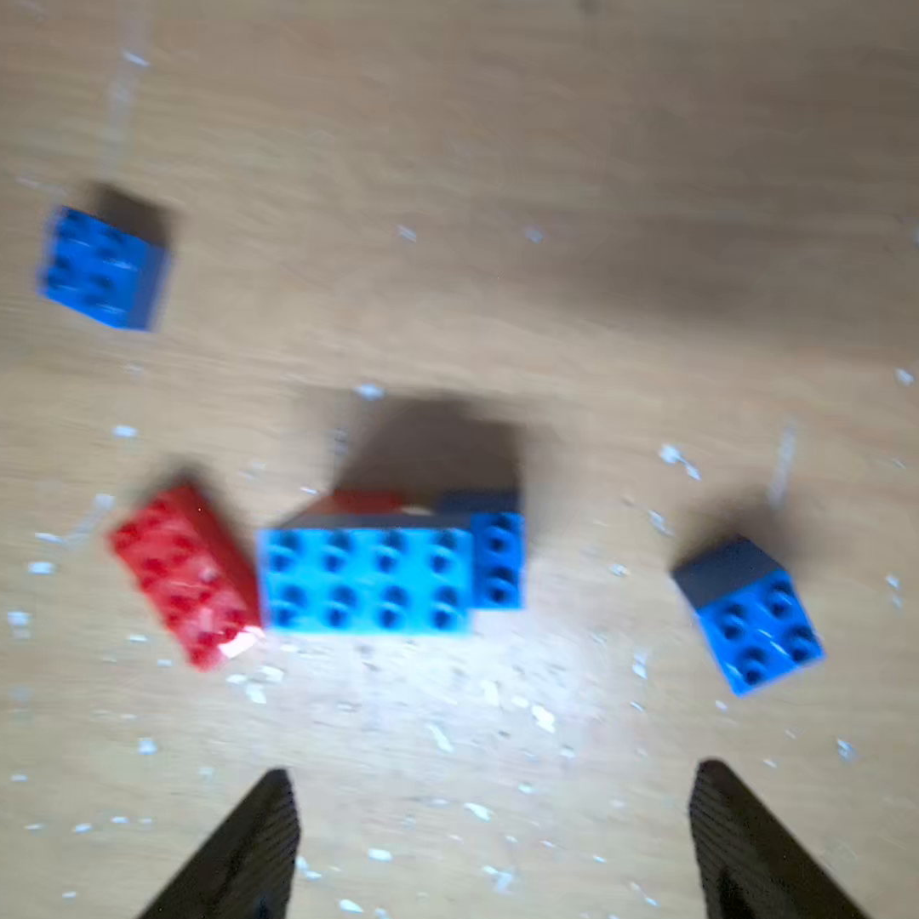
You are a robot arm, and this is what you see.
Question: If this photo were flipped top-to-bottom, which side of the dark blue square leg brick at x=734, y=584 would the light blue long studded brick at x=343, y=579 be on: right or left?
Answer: Left.

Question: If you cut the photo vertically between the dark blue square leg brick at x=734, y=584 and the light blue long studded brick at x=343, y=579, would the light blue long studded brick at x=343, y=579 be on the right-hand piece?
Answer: No.

